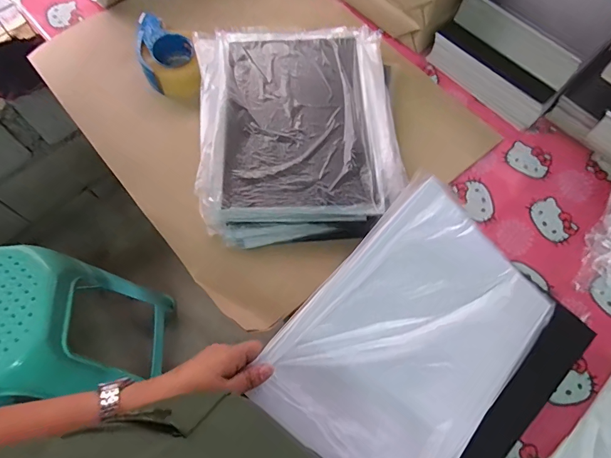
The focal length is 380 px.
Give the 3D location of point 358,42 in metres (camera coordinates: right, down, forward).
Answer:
(0.104, -0.366, 0.758)

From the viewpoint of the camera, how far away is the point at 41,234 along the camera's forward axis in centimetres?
130.4

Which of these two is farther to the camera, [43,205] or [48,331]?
[43,205]

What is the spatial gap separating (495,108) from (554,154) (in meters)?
0.143

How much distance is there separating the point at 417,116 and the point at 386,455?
618mm

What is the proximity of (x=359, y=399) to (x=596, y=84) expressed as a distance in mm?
733

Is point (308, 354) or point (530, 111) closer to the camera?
point (308, 354)

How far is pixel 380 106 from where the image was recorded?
68.5 cm

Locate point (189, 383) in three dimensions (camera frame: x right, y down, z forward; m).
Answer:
(-0.107, 0.143, 0.352)

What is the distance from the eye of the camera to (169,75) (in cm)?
76.0

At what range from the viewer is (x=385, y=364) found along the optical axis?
452 millimetres

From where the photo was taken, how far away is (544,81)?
71.7 cm

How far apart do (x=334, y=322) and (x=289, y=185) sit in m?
0.259

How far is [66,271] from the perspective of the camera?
2.524ft

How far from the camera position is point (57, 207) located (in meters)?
1.320

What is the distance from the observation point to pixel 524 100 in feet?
2.433

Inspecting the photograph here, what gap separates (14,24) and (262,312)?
108.0 cm

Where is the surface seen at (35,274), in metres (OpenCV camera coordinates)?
(-0.515, 0.088, 0.740)

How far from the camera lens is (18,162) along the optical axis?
1136mm

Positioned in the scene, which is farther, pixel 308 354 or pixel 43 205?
pixel 43 205

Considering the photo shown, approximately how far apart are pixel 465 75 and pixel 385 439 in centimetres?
70.7

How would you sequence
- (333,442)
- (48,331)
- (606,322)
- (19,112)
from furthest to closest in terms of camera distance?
1. (19,112)
2. (48,331)
3. (606,322)
4. (333,442)

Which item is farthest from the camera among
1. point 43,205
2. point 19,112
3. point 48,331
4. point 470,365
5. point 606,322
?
point 43,205
